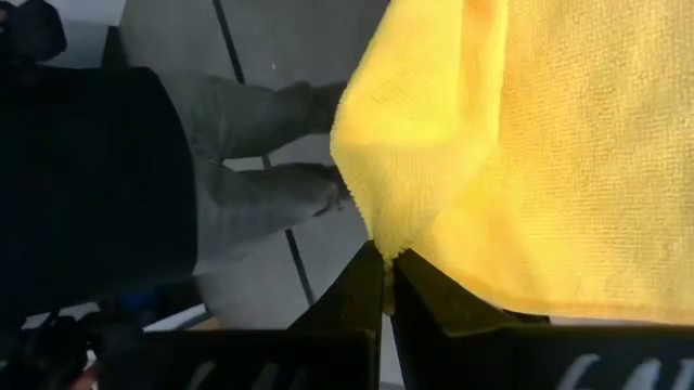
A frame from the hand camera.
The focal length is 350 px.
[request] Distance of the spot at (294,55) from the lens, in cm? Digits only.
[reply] 141.6
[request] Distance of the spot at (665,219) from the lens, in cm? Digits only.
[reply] 12.7
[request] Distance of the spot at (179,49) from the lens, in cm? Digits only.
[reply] 209.3
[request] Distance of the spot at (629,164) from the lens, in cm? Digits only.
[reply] 13.1
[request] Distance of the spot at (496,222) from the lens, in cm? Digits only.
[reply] 16.3
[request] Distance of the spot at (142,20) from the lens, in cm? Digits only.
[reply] 238.4
